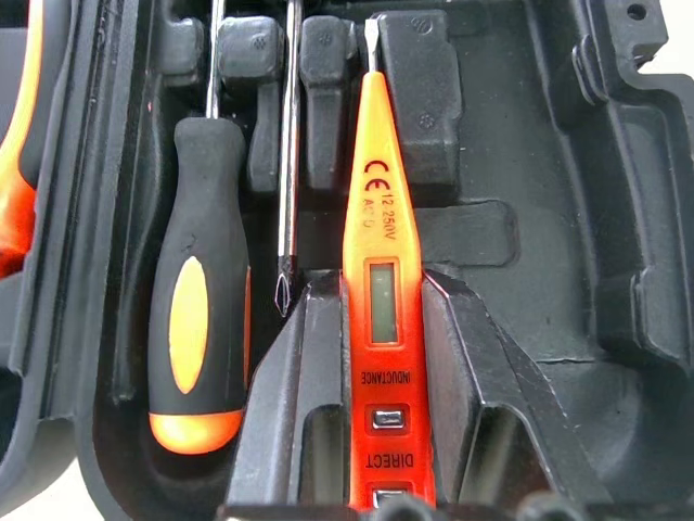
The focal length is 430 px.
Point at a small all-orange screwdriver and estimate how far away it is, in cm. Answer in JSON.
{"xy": [382, 327], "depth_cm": 8.6}
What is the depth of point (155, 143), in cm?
11.2
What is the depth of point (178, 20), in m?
0.12
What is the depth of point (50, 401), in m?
0.09
